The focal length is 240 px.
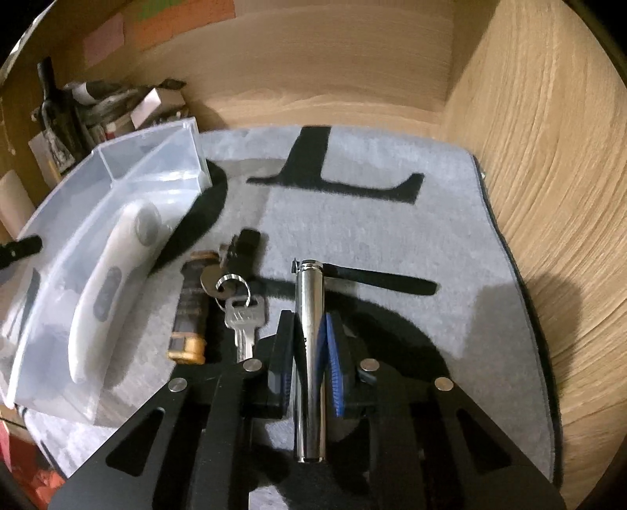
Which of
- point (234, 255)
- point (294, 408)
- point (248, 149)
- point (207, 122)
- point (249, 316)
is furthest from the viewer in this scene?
point (207, 122)

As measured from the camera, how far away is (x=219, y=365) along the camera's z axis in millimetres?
116

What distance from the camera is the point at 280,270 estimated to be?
6.23 inches

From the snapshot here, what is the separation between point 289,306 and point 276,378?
0.069 meters

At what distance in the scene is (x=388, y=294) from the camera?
0.467ft

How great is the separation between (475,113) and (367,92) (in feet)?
0.544

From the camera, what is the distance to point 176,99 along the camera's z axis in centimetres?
29.6

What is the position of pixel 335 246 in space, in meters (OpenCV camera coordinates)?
(0.019, -0.010, 0.170)

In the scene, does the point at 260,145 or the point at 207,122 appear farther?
the point at 207,122

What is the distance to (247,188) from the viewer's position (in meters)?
0.220

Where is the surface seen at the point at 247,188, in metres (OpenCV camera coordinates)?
(-0.058, -0.069, 0.221)

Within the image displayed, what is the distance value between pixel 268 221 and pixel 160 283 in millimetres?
97

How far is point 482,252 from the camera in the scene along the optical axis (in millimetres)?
156

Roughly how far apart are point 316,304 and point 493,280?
0.133 m

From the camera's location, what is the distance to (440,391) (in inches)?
2.42

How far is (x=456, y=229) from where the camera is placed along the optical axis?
174 millimetres

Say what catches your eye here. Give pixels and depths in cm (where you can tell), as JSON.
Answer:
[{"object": "shiny metal cylinder", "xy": [309, 353], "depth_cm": 10.6}, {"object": "gold cap", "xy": [189, 350], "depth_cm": 11.4}, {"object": "ring", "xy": [245, 279]}]

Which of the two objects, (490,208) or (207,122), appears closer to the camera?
(490,208)
